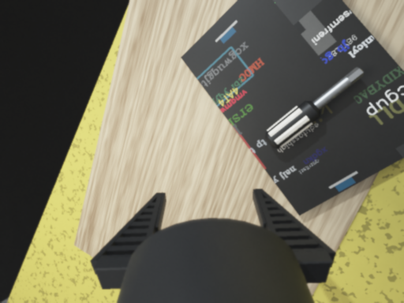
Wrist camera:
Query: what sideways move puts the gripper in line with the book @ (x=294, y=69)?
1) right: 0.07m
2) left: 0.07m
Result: 1) right: 0.07m
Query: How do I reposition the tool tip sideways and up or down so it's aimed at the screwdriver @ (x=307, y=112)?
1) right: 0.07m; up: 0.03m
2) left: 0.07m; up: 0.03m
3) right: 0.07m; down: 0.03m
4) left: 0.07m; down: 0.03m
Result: 1) right: 0.07m; up: 0.03m
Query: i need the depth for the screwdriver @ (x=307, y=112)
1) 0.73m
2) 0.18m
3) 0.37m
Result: 2) 0.18m
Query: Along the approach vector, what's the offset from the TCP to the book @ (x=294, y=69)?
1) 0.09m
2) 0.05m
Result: 1) 0.09m
